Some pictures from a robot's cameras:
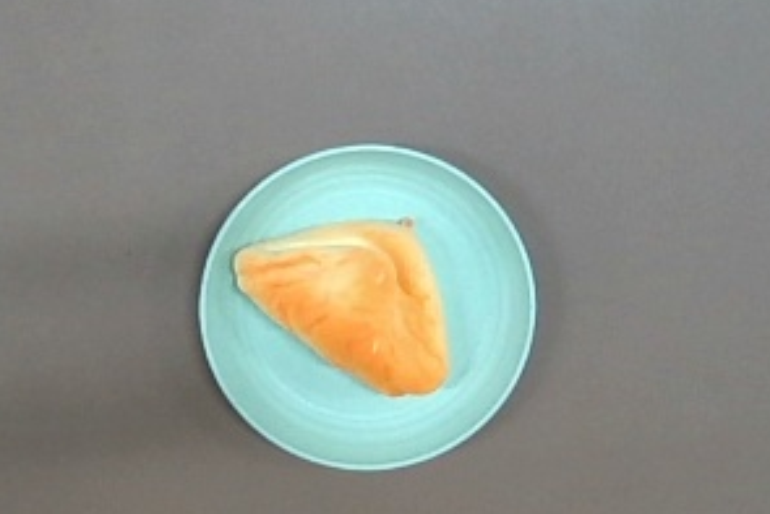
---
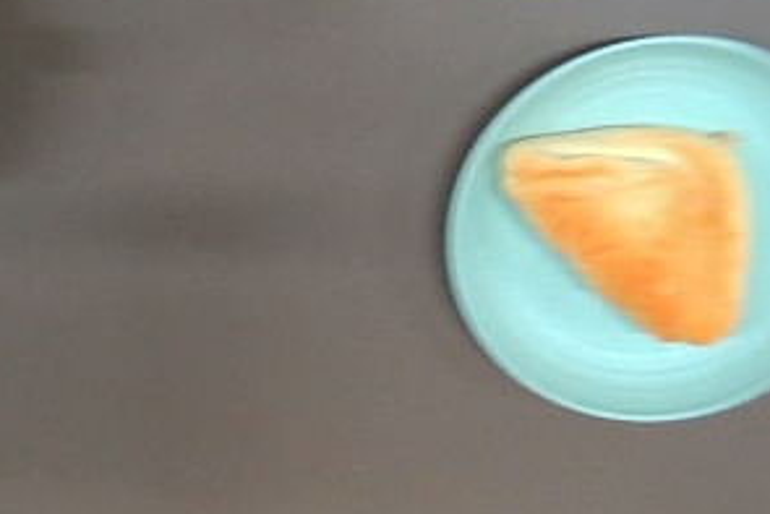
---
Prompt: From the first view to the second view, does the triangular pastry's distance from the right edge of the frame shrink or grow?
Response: Shrink.

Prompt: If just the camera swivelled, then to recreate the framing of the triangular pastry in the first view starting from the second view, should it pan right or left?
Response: Right.

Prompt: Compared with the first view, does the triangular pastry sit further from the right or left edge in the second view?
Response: Left.

